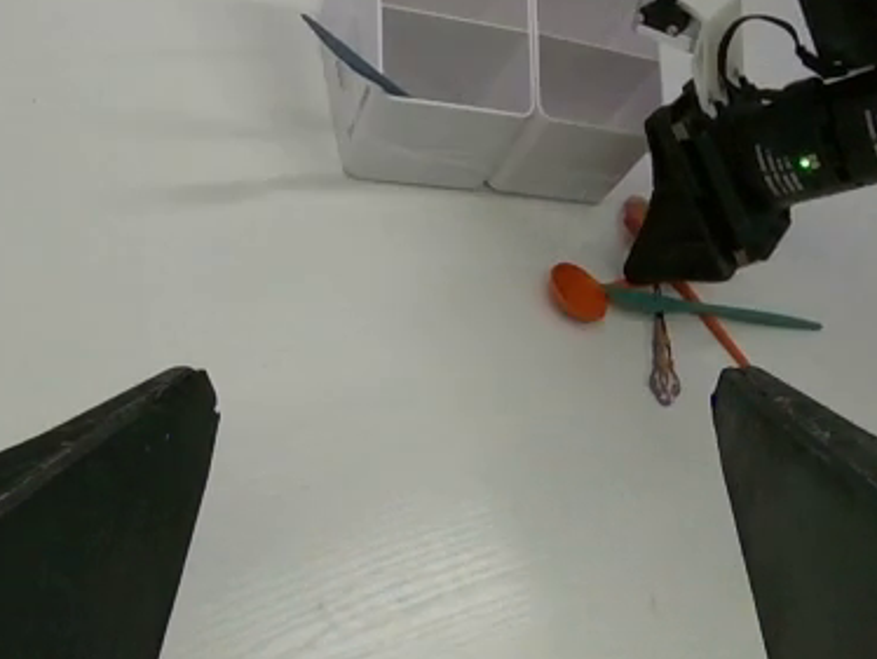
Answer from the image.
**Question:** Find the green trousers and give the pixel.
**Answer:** not in frame

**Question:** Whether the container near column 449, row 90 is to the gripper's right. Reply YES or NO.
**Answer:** NO

